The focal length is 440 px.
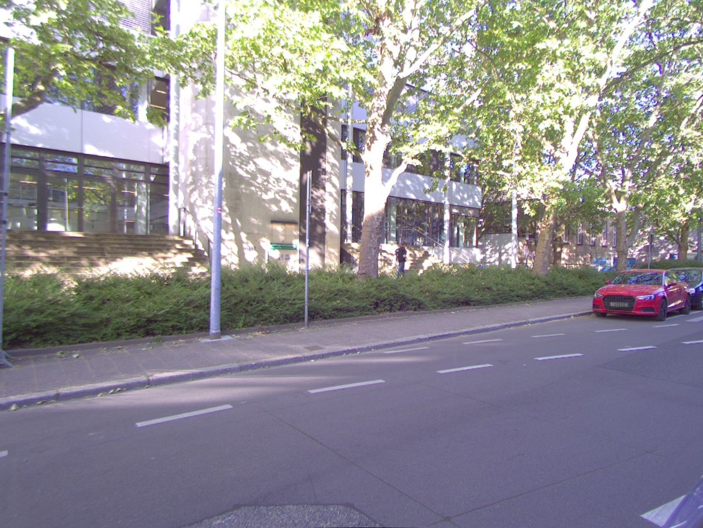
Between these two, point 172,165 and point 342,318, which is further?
point 172,165

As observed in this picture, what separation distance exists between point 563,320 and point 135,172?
18684mm

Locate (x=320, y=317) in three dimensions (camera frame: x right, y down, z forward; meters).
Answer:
(-0.70, 1.14, 9.79)

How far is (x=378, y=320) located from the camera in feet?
34.1

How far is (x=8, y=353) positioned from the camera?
20.9 ft

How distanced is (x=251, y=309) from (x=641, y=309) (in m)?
10.3

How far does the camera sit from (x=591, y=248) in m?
52.4

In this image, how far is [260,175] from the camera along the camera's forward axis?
57.4 ft

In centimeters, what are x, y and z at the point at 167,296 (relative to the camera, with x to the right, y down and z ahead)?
(-355, 60, 857)

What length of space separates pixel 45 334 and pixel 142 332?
1.35 metres

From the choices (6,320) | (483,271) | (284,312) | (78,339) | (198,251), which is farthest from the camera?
(198,251)

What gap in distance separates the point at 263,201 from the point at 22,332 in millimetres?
11452

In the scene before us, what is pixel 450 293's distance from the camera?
12.6 m

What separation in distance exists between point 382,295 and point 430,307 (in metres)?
1.84

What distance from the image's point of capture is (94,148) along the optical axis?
718 inches

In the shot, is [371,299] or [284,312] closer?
[284,312]

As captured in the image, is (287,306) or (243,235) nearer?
(287,306)

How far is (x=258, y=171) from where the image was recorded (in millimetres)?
17429

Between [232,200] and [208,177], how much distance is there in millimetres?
1171

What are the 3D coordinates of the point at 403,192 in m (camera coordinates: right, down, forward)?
(3.45, -4.62, 29.02)

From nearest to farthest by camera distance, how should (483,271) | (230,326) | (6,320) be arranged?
(6,320)
(230,326)
(483,271)

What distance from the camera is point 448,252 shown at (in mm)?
26075

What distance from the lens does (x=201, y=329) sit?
8245 millimetres
